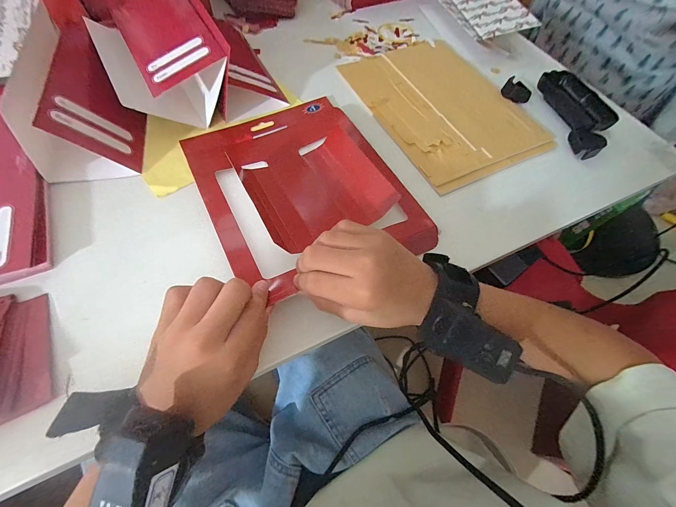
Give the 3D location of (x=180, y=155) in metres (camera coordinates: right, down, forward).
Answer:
(-0.176, -0.109, 0.324)

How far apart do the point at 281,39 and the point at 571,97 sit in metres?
0.43

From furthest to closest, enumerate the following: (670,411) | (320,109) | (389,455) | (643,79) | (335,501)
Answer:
(643,79), (320,109), (389,455), (335,501), (670,411)

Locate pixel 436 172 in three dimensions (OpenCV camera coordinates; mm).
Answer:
(113, -94, 335)

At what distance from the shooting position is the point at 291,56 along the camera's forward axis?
430 millimetres

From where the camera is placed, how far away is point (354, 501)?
29.0 centimetres

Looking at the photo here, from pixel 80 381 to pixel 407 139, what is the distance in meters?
0.40

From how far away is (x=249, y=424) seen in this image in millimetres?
370

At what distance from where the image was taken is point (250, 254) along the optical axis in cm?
25.9

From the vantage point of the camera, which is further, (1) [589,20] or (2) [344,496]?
(1) [589,20]

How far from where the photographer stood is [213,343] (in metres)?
0.17

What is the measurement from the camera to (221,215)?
27.9 cm

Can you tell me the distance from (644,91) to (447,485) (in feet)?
4.25

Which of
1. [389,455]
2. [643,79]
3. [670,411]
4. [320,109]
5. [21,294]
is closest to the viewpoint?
[670,411]

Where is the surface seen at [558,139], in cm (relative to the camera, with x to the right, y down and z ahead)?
(29.1, -15.0, 38.2)

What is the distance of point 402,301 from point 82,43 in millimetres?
424

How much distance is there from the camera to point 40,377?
0.22m

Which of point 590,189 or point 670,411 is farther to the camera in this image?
point 590,189

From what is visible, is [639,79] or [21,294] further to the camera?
[639,79]

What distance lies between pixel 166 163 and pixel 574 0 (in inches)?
52.35

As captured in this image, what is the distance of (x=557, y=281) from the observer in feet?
1.89

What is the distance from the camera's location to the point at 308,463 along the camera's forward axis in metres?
0.30

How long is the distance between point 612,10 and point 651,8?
0.10 meters
